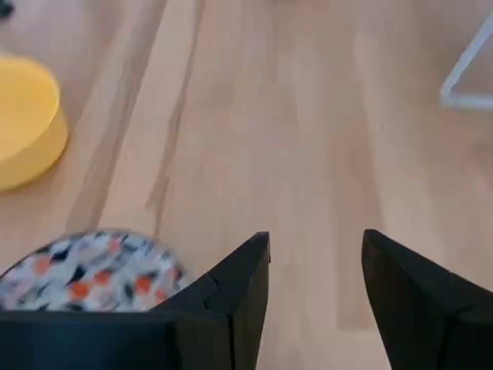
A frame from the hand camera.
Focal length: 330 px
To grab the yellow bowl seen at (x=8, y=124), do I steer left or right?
Looks like left.
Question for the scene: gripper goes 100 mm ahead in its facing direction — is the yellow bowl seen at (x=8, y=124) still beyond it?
Yep.
